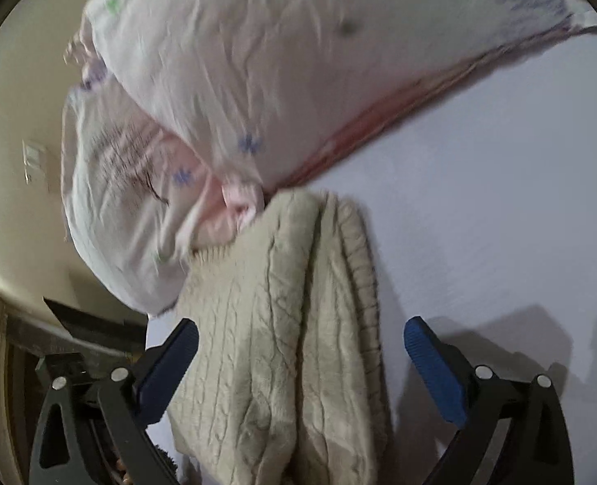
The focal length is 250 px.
### In terms of depth, which comes first from the camera: the spot at pixel (187,112) or the white bed sheet seen at (488,230)?
the white bed sheet seen at (488,230)

### What's the spatial distance between the spot at pixel (351,270) and the spot at pixel (262,46)?
around 15.8 centimeters

### Is there a large pale pink pillow in this image?
yes

